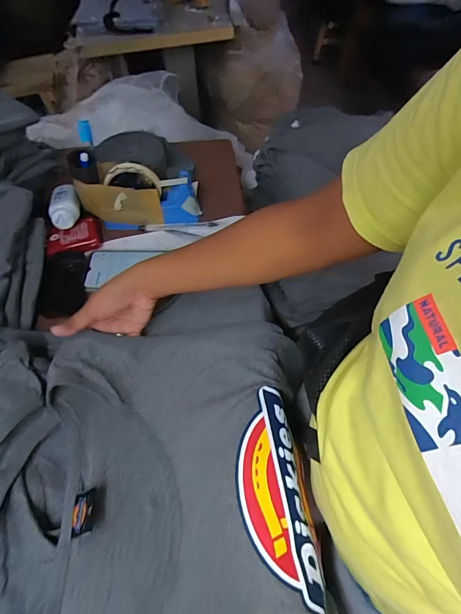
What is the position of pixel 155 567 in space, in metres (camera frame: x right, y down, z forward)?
(-0.074, 0.257, 0.340)

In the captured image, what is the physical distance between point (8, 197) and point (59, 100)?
1.444m

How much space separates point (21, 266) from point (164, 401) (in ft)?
0.957

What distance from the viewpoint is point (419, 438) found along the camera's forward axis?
0.187 m

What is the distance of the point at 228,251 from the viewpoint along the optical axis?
38.3 cm

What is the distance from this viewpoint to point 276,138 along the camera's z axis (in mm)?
734

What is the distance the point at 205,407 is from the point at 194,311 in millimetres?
139

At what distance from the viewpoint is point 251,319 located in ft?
1.623

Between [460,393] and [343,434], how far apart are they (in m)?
0.128

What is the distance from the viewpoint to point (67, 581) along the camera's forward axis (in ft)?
1.049

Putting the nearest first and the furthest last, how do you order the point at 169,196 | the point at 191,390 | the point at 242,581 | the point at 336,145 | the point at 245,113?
the point at 242,581, the point at 191,390, the point at 169,196, the point at 336,145, the point at 245,113

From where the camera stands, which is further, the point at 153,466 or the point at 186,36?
the point at 186,36

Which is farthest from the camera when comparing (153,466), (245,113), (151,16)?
(245,113)

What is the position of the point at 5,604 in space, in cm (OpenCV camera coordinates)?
(-21.8, 28.9, 33.5)

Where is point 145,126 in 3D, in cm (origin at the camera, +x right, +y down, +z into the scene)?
(-20.2, -42.7, 81.6)

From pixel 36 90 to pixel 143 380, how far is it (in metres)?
1.674

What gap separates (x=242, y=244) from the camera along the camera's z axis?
377mm

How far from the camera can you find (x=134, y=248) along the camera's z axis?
1.864ft

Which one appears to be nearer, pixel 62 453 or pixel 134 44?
pixel 62 453

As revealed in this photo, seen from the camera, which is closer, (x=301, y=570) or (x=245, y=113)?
(x=301, y=570)

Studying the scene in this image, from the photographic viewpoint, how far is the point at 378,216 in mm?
272

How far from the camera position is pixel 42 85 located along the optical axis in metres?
1.501

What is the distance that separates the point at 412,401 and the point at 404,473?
0.046 metres
